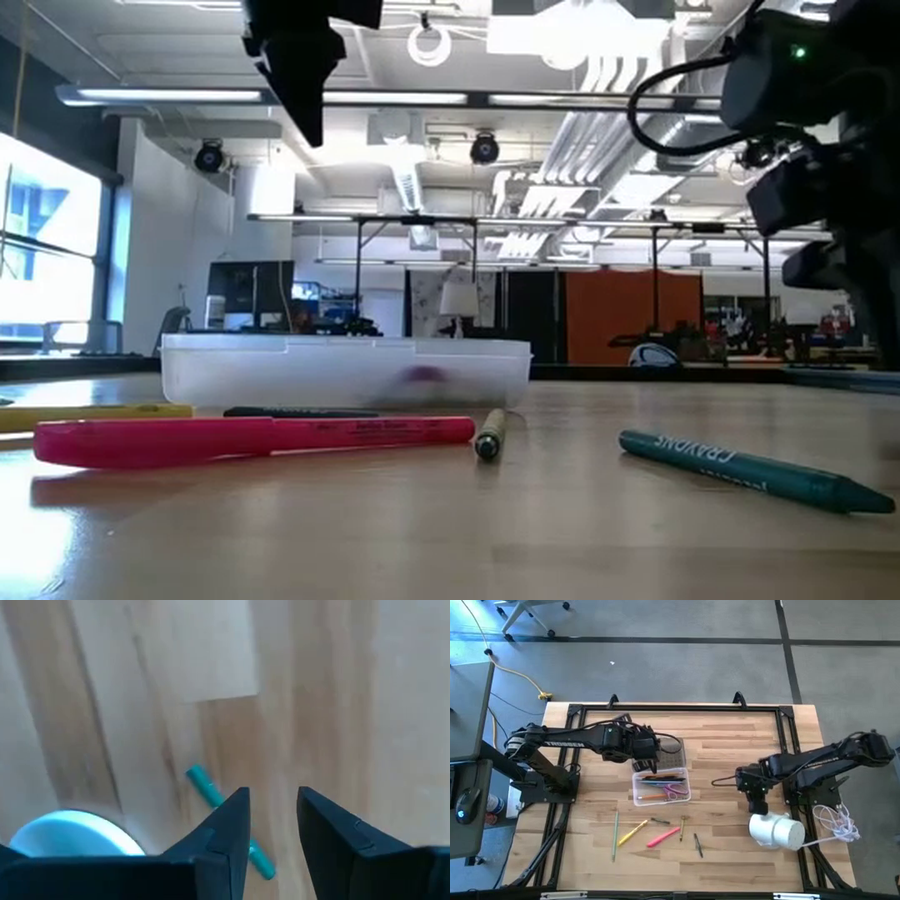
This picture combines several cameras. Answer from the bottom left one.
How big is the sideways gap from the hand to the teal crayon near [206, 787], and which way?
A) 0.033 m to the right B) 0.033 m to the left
B
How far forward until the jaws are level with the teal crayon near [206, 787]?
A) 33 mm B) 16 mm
A
